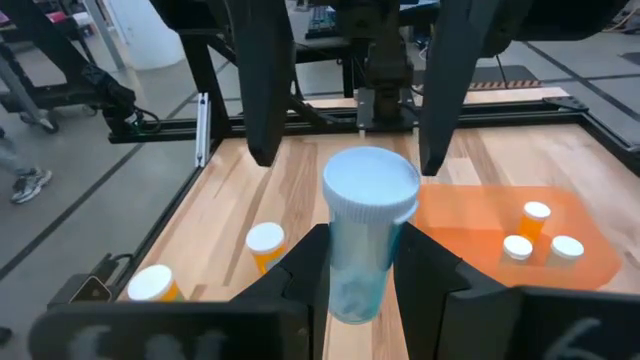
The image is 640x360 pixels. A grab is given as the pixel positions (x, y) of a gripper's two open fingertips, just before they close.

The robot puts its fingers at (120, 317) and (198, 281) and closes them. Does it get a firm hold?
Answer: Yes

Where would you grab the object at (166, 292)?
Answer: [[149, 326], [176, 270]]

